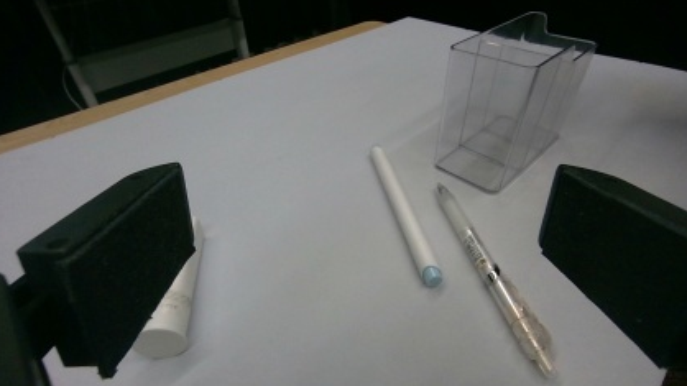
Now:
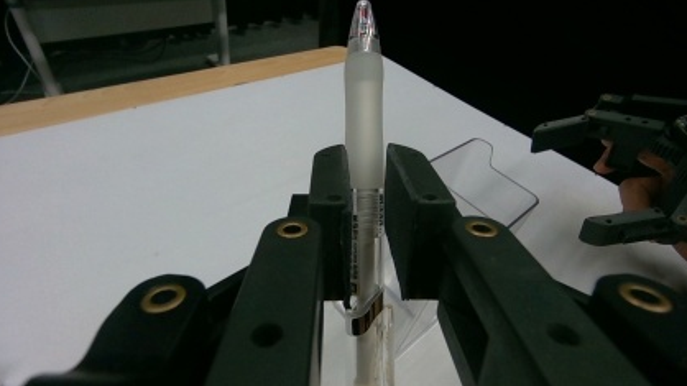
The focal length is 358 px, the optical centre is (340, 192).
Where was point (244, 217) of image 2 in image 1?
[340, 130]
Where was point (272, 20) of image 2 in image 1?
[284, 41]
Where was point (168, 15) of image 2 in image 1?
[196, 49]
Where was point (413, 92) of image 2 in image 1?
[450, 37]
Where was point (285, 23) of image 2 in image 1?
[297, 42]
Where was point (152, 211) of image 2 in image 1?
[264, 135]
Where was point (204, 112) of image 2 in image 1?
[278, 74]
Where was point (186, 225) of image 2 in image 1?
[296, 140]
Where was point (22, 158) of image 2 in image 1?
[151, 120]
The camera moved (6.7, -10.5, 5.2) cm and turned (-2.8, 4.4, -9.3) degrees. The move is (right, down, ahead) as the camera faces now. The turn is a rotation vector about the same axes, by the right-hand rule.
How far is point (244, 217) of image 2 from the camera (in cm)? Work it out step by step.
In image 1: (340, 130)
Lens distortion: small
Without the rotation = (340, 130) rotated by (2.8, -4.4, 9.3) degrees = (324, 110)
Shift in y = 110 - 217 = -107 px
Pixels from centre = 110 - 192 = -82 px
Depth = (focal length * move down - pixels from centre * move ahead) / shift = (358 * (-10.5) - (-82) * 5.2) / (-107) = (-3759 - (-426.4)) / (-107) = -3332.6 / (-107) = 31.1 cm
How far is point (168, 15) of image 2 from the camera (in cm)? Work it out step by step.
In image 1: (196, 49)
Lens distortion: small
Without the rotation = (196, 49) rotated by (2.8, -4.4, 9.3) degrees = (188, -2)
Shift in x = 188 - 168 = 20 px
Pixels from centre = 188 - 340 = -152 px
Depth = (focal length * move right - pixels from centre * move ahead) / shift = (358 * 6.7 - (-152) * 5.2) / 20 = (2398.6 - (-790.4)) / 20 = 3189 / 20 = 159.4 cm
